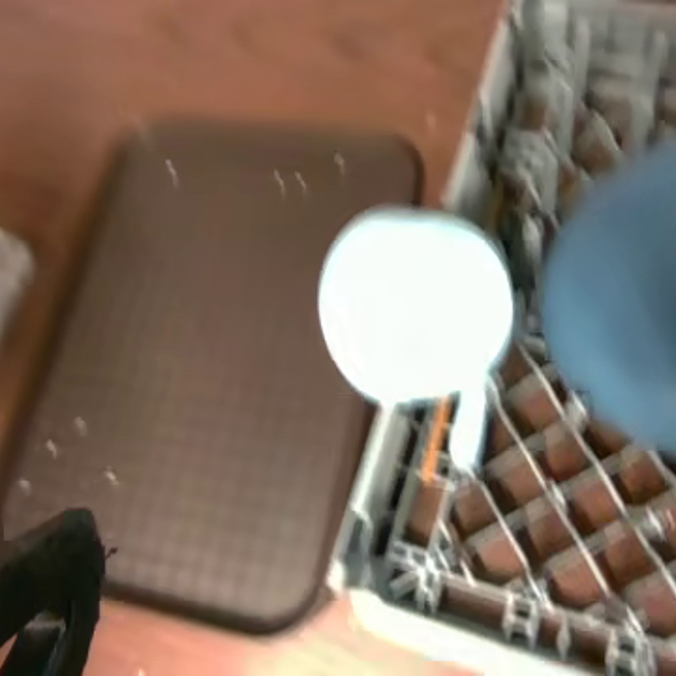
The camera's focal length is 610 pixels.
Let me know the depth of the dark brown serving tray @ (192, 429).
0.482 meters

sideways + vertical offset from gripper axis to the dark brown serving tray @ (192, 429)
left: 0.181 meters, down: 0.197 meters

